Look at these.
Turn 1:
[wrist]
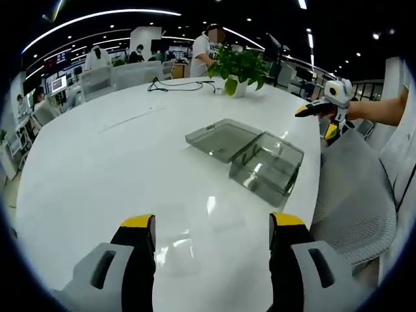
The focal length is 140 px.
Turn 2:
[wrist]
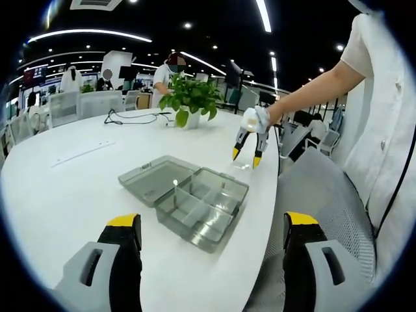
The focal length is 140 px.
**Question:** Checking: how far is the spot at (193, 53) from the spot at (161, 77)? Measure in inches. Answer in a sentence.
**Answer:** The 3D distance between the spot at (193, 53) and the spot at (161, 77) comes to 159.9 inches.

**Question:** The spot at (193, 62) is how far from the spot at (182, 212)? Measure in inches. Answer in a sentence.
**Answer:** A string stretched from the spot at (182, 212) to the spot at (193, 62) would measure 232.8 inches.

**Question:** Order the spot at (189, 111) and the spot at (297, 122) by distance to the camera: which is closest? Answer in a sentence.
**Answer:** In the depth comparison of the spot at (189, 111) and the spot at (297, 122), the closer one is the spot at (189, 111).

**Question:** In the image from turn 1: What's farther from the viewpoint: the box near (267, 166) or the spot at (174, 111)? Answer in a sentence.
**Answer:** When the box near (267, 166) and the spot at (174, 111) are compared by camera distance, the farther is the spot at (174, 111).

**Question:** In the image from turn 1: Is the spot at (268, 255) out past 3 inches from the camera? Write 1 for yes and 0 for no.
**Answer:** 1

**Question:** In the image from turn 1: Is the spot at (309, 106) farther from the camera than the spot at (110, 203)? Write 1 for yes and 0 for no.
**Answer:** 1

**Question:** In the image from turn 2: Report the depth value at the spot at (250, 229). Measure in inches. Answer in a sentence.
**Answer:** Along the camera's viewing axis, the spot at (250, 229) is 8.9 inches out.

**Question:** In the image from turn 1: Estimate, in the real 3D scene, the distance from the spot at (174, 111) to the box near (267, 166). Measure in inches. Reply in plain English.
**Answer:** Straight-line distance, the spot at (174, 111) to the box near (267, 166): 14.1 inches.

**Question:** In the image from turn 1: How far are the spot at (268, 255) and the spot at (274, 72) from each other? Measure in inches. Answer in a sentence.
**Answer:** Measured point to point, the spot at (268, 255) and the spot at (274, 72) are 87.9 inches apart.

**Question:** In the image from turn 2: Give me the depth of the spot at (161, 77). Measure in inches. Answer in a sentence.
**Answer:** Looking through the camera, the spot at (161, 77) is about 49.6 inches away.

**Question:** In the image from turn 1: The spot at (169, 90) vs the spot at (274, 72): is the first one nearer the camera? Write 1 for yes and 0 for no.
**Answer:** 1

